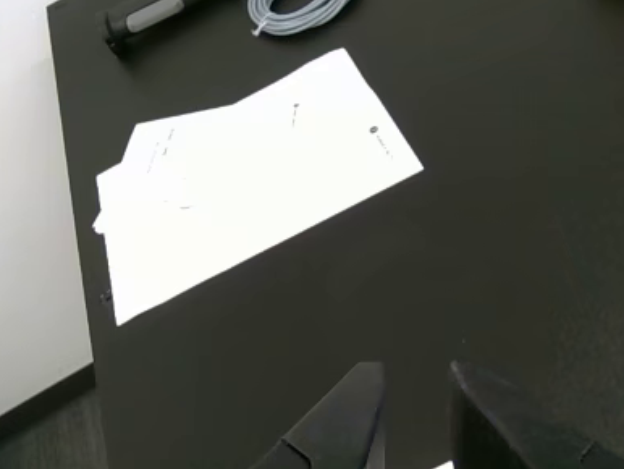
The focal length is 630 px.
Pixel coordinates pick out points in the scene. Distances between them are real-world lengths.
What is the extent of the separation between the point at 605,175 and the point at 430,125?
0.515 feet

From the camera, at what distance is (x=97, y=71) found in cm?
81.9

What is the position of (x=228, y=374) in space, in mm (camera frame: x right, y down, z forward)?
(-62, 105, 470)

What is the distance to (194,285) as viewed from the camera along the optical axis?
0.538 m

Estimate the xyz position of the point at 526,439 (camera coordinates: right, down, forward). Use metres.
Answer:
(0.025, 0.024, 0.071)

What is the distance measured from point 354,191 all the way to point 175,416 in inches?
9.08

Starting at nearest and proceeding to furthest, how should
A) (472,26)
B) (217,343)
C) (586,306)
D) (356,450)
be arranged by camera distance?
(356,450) < (586,306) < (217,343) < (472,26)

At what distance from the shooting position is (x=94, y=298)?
1.877ft

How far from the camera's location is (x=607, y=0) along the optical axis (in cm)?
57.0

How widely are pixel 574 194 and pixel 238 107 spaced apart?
357mm

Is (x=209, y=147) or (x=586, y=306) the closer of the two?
(x=586, y=306)

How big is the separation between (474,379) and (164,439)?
40.6 centimetres

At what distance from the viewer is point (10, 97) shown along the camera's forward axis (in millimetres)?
1086

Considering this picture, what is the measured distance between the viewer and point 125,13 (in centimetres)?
80.8

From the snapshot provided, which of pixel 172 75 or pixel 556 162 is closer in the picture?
pixel 556 162

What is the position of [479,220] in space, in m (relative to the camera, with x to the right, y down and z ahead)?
(0.127, -0.010, 0.473)

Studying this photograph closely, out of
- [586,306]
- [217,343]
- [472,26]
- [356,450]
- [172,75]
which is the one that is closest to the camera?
[356,450]

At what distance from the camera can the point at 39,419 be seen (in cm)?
162.7

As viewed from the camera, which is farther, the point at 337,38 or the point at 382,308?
the point at 337,38

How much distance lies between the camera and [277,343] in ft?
1.548

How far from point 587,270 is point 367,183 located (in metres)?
0.197

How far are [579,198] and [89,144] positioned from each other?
20.67 inches

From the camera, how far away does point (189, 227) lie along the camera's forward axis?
0.585 m
